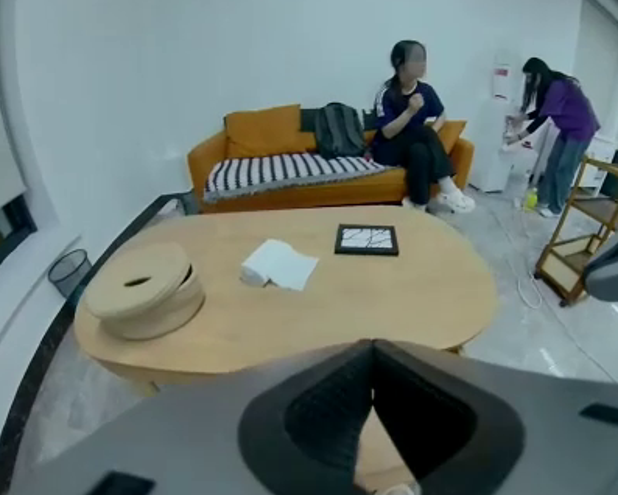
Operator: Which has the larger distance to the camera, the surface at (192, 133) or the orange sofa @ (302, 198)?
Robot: The surface at (192, 133) is more distant.
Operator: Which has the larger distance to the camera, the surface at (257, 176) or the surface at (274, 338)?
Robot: The surface at (257, 176) is more distant.
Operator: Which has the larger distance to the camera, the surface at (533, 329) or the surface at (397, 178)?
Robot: The surface at (397, 178) is more distant.
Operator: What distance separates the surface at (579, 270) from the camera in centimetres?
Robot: The surface at (579, 270) sits about 63 cm away.
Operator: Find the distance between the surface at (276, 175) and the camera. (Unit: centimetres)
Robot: 126 cm, roughly.
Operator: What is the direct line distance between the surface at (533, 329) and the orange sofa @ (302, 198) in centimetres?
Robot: It's about 134 cm.
